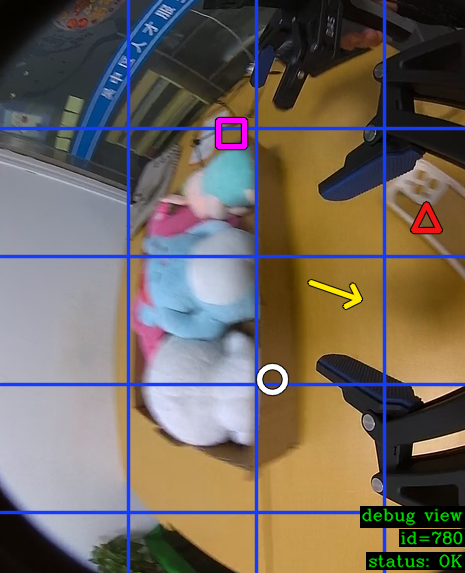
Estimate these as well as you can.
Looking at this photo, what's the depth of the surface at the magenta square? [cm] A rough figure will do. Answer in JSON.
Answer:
{"estimate_cm": 53}
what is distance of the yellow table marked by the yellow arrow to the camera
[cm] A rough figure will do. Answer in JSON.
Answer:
{"estimate_cm": 23}
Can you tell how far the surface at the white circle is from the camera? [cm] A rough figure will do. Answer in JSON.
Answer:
{"estimate_cm": 23}
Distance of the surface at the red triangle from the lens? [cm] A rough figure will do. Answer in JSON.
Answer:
{"estimate_cm": 19}
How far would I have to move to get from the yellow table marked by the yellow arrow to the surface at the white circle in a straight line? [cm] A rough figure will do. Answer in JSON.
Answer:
{"estimate_cm": 13}
